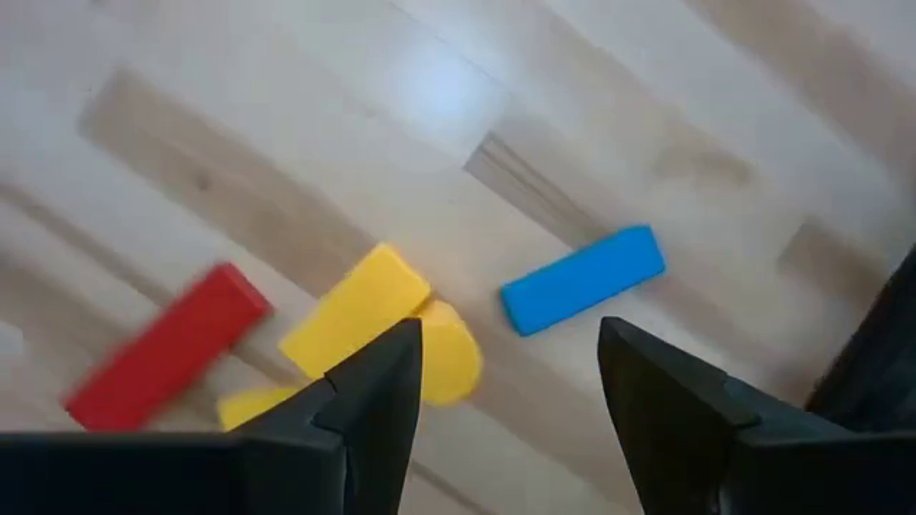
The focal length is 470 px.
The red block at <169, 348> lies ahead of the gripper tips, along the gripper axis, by 75 mm.
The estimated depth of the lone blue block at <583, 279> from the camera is 211 mm.
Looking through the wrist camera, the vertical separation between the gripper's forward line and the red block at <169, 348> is 49 mm down.
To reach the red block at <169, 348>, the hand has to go left.
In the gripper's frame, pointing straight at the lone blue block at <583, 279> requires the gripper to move down.
